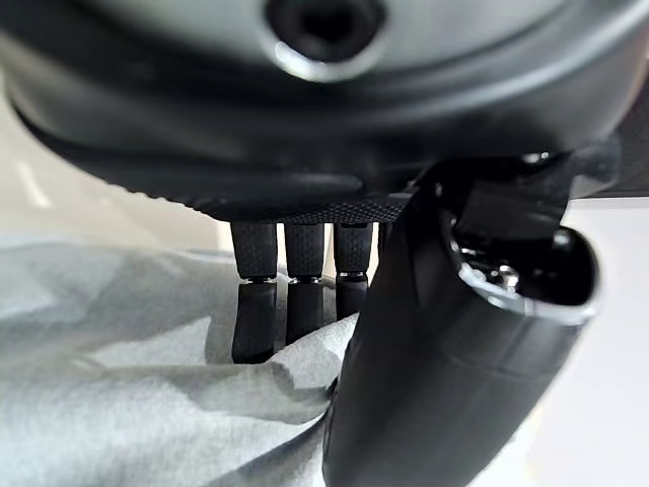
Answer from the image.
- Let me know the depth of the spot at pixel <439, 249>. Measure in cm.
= 6.4
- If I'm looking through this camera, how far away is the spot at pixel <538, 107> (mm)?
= 52
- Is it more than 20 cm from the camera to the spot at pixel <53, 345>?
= No.
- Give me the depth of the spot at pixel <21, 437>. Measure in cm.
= 9.4
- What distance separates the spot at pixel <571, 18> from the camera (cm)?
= 4.1
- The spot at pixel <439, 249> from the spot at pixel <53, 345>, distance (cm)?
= 14.4
